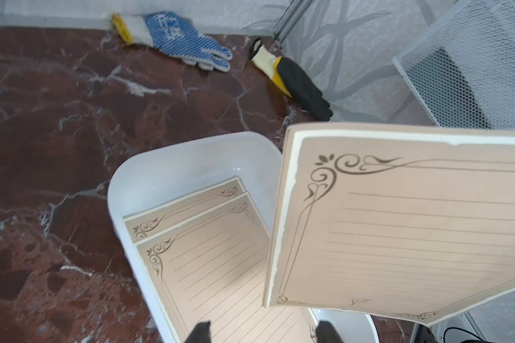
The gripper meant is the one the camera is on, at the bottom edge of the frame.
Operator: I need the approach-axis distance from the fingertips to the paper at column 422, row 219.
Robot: 0.057 m
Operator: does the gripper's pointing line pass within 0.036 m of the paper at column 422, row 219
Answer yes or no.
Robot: no
